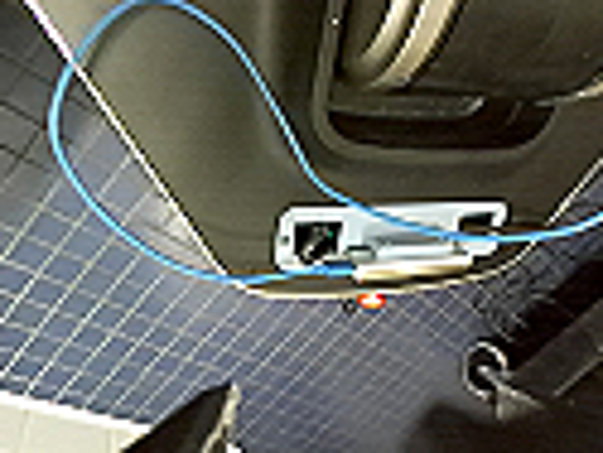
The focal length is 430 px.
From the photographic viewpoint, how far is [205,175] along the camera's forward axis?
12.00 inches

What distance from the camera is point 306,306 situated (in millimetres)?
844

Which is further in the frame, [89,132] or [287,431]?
[287,431]

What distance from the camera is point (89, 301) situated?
672 mm

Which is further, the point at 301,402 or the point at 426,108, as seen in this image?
the point at 301,402

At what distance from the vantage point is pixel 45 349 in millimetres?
688

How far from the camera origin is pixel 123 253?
655 millimetres

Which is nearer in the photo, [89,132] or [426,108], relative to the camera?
[426,108]

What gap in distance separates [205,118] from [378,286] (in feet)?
0.690

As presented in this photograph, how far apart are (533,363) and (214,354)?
28.74 inches

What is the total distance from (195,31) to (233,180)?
10.0cm

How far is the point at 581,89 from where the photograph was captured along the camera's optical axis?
11.42 inches

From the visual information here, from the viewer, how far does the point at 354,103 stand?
0.356 metres

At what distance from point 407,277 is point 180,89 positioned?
0.239 meters

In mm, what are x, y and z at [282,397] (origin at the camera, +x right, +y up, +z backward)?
(-44, -386, -961)

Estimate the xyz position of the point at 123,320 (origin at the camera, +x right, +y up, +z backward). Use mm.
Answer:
(-298, -157, -711)

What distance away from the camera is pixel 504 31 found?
9.17 inches

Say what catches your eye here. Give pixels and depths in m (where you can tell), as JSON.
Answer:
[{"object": "blue cable", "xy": [79, 60]}, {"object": "dark floor tiles", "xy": [16, 243], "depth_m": 0.592}]
